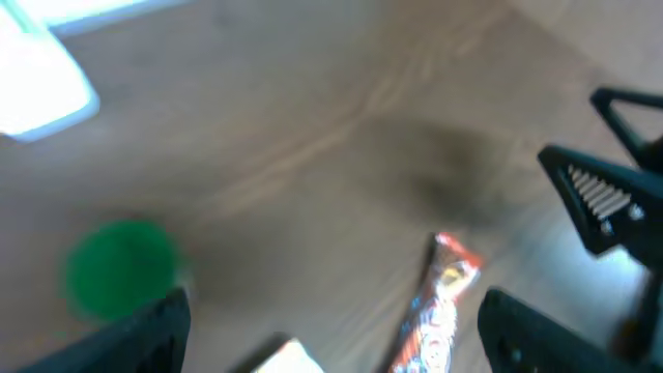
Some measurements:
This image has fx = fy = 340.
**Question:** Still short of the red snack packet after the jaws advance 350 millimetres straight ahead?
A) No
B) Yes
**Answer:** A

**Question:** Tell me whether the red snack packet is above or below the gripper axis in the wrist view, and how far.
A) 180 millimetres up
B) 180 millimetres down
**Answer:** B

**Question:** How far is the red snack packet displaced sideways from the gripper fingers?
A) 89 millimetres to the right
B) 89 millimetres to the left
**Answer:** A

